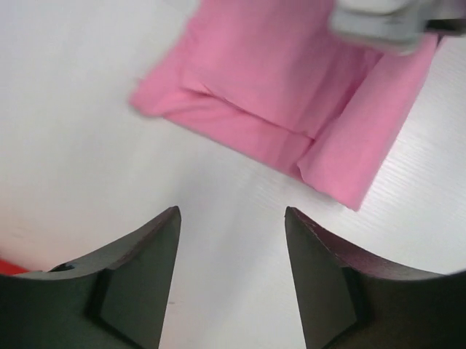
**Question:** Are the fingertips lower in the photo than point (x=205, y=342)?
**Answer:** No.

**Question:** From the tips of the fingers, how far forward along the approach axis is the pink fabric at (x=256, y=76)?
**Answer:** Approximately 190 millimeters.

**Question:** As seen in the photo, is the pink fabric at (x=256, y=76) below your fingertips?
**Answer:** No.

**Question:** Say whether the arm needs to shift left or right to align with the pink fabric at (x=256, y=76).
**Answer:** I'd say right.

